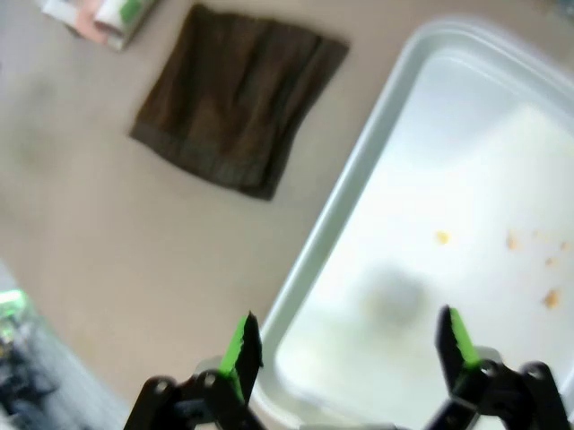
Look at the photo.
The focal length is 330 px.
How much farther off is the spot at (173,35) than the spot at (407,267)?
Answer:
6.0 centimetres.
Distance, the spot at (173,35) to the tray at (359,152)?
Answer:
23.4 centimetres.
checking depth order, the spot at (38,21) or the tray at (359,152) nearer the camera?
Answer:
The tray at (359,152).
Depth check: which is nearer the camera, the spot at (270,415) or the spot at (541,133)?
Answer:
The spot at (541,133).
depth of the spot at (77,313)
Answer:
31.8 centimetres.
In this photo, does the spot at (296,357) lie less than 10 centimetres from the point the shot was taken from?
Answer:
No.
